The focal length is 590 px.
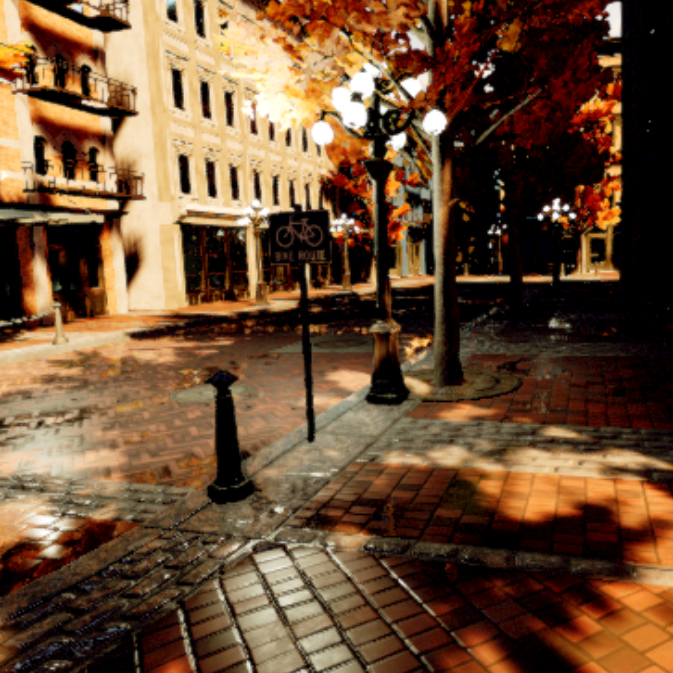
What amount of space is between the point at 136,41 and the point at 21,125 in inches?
238

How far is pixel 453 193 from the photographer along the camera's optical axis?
258 inches

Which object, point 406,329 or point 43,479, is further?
point 406,329

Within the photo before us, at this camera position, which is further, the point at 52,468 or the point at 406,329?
the point at 406,329

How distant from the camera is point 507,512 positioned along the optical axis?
366 cm

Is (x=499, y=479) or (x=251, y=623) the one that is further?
(x=499, y=479)

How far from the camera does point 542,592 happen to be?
277 centimetres

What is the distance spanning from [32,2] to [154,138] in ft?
16.3

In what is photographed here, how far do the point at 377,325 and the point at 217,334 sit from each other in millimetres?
9087

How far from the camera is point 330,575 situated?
3128 millimetres

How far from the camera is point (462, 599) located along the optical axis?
2.78 metres

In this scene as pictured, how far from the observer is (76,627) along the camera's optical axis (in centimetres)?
294

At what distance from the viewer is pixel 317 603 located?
2.90 meters

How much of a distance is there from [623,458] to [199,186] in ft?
70.0

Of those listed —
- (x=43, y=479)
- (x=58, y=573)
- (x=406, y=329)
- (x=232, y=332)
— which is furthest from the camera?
(x=232, y=332)

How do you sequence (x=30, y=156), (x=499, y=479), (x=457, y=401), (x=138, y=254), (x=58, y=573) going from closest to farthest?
(x=58, y=573) < (x=499, y=479) < (x=457, y=401) < (x=30, y=156) < (x=138, y=254)

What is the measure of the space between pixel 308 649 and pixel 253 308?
60.1 ft

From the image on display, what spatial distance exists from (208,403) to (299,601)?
504cm

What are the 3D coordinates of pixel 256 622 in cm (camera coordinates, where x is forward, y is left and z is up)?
(281, 34, -130)

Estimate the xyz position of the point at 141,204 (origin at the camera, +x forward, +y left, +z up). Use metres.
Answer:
(22.34, 6.77, 4.73)

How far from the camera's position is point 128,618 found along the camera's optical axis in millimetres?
2951

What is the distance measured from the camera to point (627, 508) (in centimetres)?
354

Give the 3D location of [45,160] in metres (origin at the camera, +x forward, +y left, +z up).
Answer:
(17.43, 7.78, 4.84)
